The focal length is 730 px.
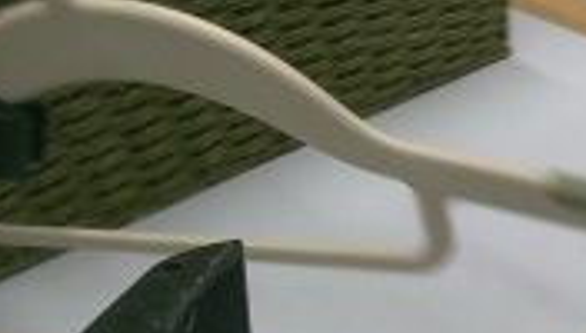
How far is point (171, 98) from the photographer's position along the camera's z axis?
0.413 metres

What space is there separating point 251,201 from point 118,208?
7.0 centimetres

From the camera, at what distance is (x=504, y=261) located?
338 mm

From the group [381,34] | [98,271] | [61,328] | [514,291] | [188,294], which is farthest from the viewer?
[381,34]

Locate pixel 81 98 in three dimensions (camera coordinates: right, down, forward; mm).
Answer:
(-101, -32, 393)

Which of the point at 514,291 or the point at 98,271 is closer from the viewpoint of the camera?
the point at 514,291

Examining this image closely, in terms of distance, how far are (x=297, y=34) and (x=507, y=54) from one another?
169 mm

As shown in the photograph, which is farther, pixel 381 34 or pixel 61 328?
pixel 381 34

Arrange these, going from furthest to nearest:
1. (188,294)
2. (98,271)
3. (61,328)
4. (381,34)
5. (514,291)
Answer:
(381,34)
(98,271)
(61,328)
(514,291)
(188,294)

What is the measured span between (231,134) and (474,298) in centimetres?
18.1

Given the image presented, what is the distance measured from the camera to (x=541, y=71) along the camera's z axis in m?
0.487

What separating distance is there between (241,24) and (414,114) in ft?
0.411

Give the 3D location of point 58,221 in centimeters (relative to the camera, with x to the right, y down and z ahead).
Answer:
(-11.9, 3.0, 41.1)

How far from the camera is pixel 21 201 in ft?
1.305

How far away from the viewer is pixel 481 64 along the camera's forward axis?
503mm

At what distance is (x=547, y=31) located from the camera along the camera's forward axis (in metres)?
0.537

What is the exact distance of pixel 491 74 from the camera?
1.630ft

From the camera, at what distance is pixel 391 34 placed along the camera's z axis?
1.509 feet

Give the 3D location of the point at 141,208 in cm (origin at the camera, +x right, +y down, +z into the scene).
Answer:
(-8.1, 2.4, 42.8)

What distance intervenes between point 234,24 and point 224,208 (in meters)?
0.100

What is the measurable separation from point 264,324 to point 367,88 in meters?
0.188

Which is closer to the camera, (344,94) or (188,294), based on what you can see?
(188,294)

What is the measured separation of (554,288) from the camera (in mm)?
316
